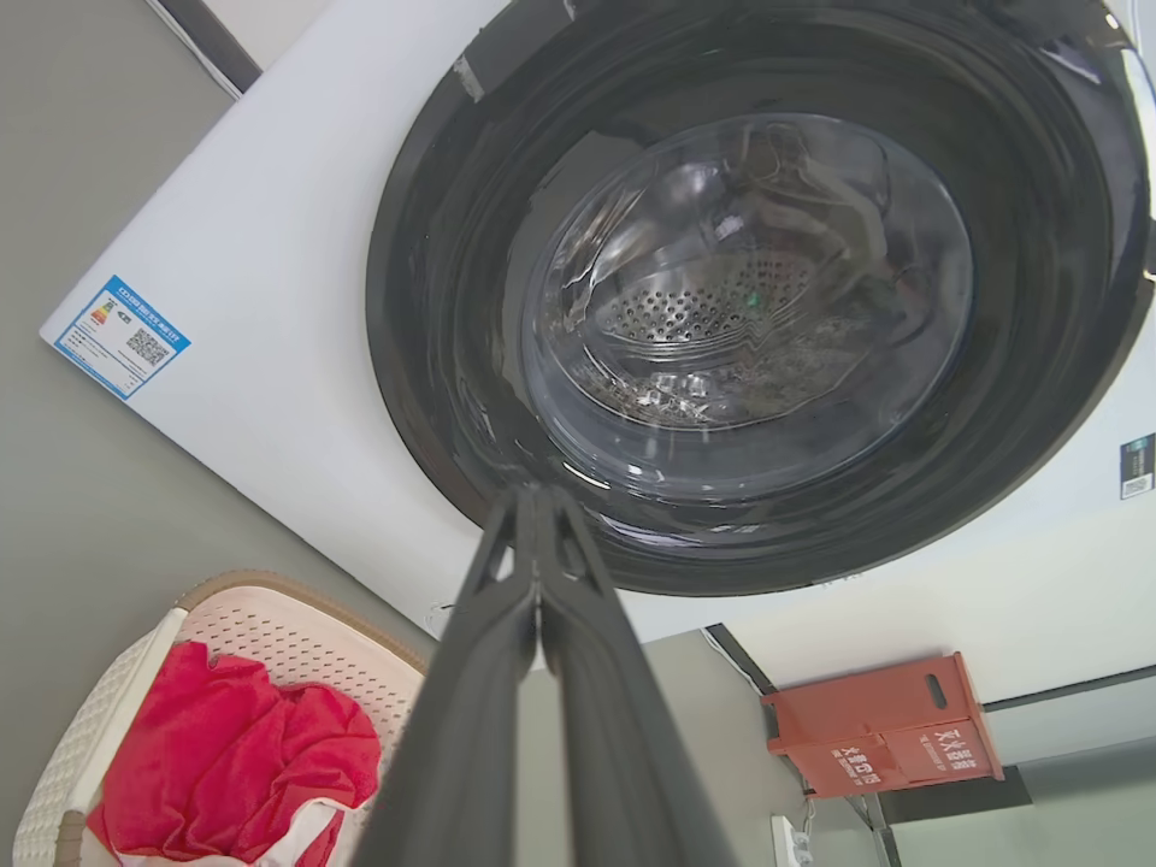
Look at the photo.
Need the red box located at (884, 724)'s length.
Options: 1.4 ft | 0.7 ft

1.4 ft

